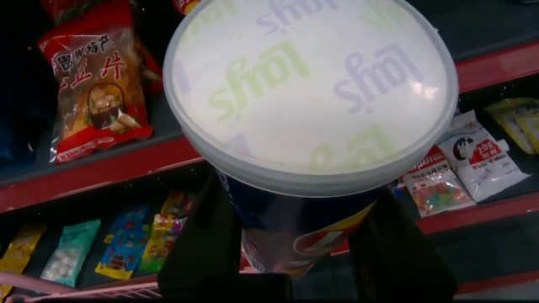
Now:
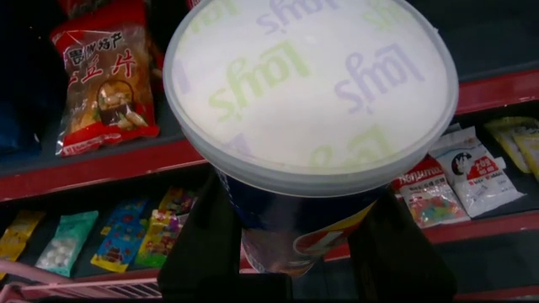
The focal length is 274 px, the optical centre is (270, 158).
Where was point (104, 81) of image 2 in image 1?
[93, 84]
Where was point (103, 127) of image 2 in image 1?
[95, 131]
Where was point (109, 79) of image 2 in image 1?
[99, 82]
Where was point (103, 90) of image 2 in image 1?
[93, 94]
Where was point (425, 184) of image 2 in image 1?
[428, 172]
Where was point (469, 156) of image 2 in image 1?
[471, 141]
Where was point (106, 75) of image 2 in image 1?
[95, 78]
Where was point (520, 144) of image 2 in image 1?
[522, 125]
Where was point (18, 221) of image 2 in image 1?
[21, 235]
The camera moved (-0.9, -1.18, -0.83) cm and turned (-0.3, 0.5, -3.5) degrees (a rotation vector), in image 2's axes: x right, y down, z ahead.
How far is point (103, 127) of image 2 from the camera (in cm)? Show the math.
Same point in image 1: (95, 131)
Lens distortion: small
Corrected for the turn = (95, 131) rotated by (0.3, -0.5, 3.5) degrees = (94, 119)
Shift in x = 94 - 103 = -9 px, too small to triangulate
Depth by eye ≈ 43.1 cm
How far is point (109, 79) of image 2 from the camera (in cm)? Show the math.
Same point in image 1: (99, 82)
Lens distortion: small
Corrected for the turn = (99, 82) rotated by (0.3, -0.5, 3.5) degrees = (100, 70)
Shift in x = 100 - 109 = -9 px, too small to triangulate
Depth by eye ≈ 43.1 cm
